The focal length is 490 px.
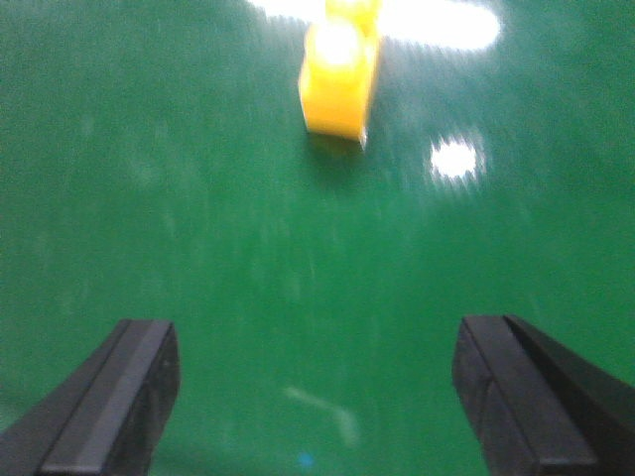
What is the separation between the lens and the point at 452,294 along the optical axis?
23.7 centimetres

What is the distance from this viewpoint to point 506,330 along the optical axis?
0.332 feet

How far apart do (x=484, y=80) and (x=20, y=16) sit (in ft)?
0.86

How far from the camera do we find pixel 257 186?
0.26 m

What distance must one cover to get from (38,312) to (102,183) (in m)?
0.07

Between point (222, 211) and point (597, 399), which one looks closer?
point (597, 399)

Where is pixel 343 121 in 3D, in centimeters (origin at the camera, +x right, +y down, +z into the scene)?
(1.3, -4.8, 23.8)

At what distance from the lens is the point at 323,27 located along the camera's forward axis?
0.21 meters

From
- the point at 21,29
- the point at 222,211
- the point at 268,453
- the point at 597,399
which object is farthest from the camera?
the point at 21,29

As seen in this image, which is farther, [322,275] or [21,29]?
[21,29]

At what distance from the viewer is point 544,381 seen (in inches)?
3.44

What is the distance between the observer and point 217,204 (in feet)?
0.83

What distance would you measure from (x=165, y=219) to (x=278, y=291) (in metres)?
0.07

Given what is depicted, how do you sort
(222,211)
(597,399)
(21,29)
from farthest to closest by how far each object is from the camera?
1. (21,29)
2. (222,211)
3. (597,399)

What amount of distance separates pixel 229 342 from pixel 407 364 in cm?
8.6

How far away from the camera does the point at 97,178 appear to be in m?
0.26

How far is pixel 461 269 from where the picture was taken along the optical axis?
0.783ft

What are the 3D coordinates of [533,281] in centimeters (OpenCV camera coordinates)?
(10.3, 2.8, 23.5)

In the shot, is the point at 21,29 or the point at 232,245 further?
the point at 21,29

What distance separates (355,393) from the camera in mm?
232

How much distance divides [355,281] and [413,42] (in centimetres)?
13.0

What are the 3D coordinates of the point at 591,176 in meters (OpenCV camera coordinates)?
(0.134, -0.022, 0.242)
